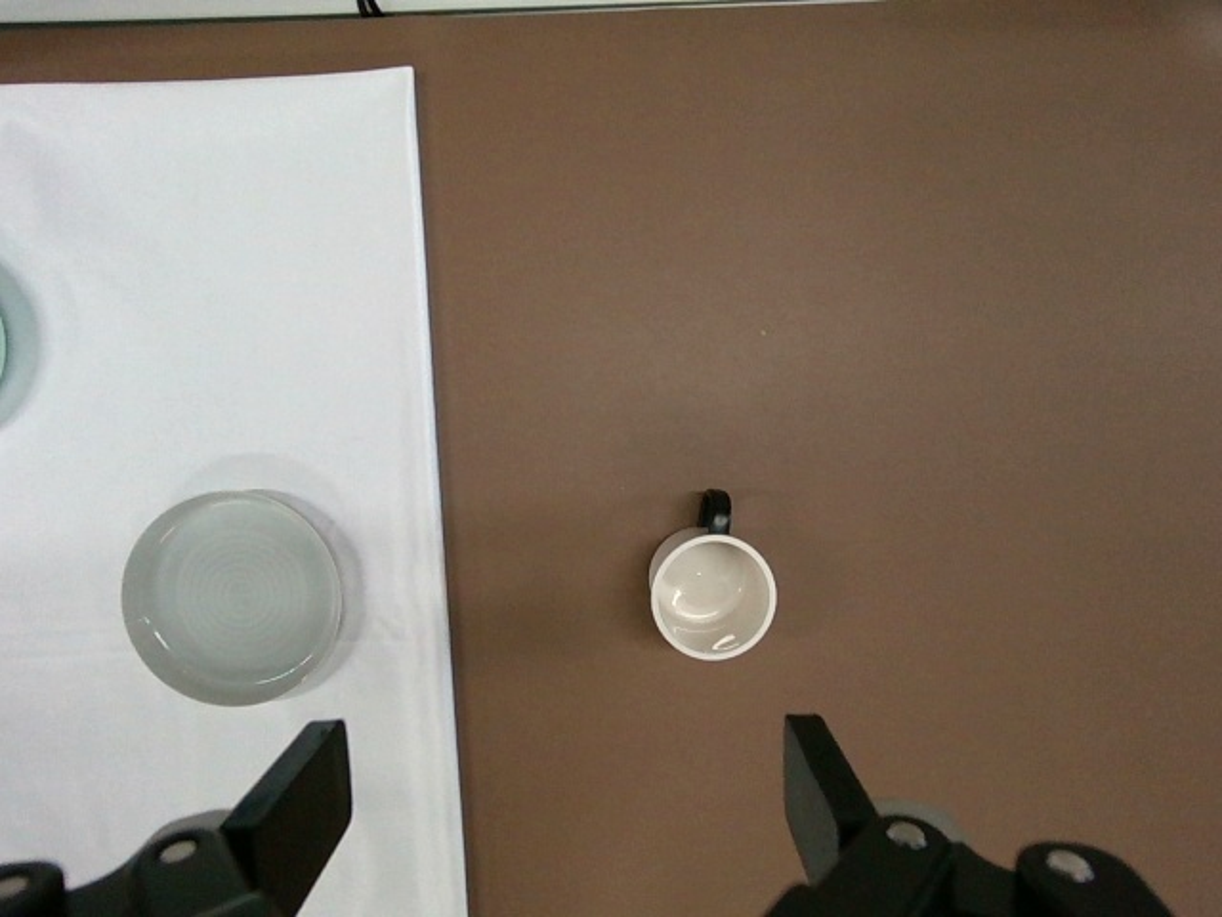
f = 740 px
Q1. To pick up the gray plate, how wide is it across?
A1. Roughly 18.7 cm

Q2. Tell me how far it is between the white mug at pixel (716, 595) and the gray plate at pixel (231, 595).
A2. Roughly 41.7 cm

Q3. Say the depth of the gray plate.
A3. Roughly 63.1 cm

